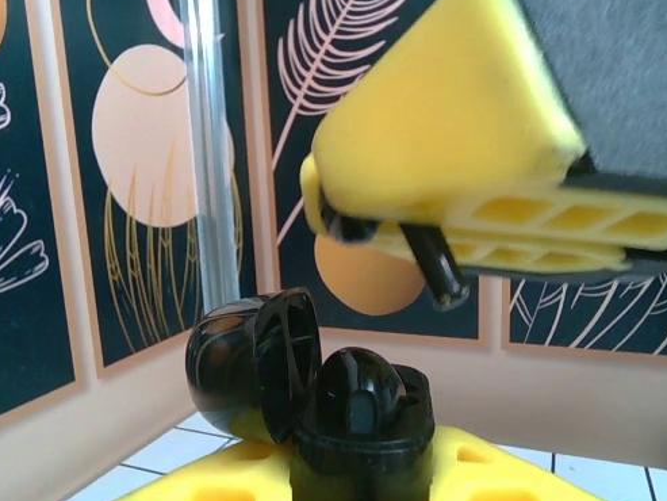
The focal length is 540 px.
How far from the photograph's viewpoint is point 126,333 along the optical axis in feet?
2.351

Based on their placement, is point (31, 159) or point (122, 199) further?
point (122, 199)

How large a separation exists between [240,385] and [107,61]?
2.326 ft

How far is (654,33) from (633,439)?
0.735m

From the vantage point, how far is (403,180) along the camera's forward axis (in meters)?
0.078

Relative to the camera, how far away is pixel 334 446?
0.230 feet

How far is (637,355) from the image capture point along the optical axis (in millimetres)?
650

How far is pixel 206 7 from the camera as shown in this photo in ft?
2.618

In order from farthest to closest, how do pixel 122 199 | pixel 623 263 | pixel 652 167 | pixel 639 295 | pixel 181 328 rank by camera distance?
pixel 181 328, pixel 122 199, pixel 639 295, pixel 623 263, pixel 652 167

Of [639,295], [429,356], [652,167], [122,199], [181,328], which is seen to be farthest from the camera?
[181,328]

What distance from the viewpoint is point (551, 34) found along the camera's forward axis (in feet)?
0.235

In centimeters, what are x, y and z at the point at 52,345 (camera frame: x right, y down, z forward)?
(-31.9, 10.8, 61.4)

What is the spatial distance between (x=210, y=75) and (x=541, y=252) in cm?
78.7

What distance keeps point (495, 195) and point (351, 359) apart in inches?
1.27

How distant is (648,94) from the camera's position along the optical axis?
2.79 inches

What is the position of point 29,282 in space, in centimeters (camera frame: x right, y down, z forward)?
(-32.9, 3.5, 58.7)

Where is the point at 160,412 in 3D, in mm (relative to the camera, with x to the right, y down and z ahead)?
(-249, 233, 773)

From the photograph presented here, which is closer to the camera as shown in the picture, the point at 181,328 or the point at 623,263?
the point at 623,263

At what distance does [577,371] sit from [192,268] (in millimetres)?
573

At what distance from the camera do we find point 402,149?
7.8 centimetres

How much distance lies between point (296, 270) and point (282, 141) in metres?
0.196

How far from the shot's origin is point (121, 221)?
0.705 metres

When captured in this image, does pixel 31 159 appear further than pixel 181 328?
No
